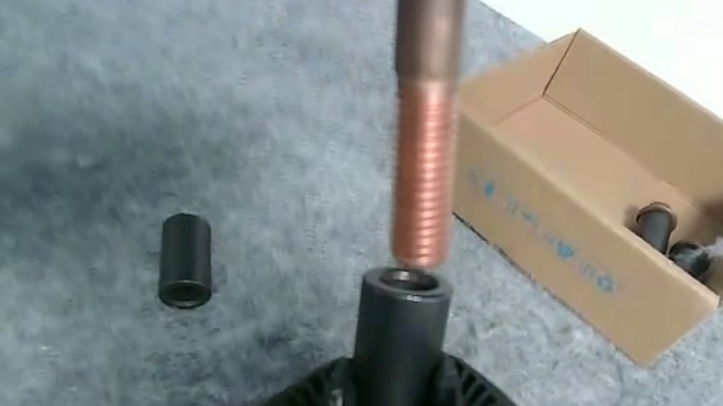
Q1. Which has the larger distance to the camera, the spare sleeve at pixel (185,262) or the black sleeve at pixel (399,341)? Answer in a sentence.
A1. From the camera's viewpoint, the farther of the spare sleeve at pixel (185,262) and the black sleeve at pixel (399,341) is the spare sleeve.

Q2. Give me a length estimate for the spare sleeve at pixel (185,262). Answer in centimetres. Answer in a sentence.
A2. Along its longest axis, the spare sleeve at pixel (185,262) measures 3.9 centimetres.

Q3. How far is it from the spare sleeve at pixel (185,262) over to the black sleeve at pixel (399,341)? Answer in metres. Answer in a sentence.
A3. A string stretched from the spare sleeve at pixel (185,262) to the black sleeve at pixel (399,341) would measure 0.125 metres.

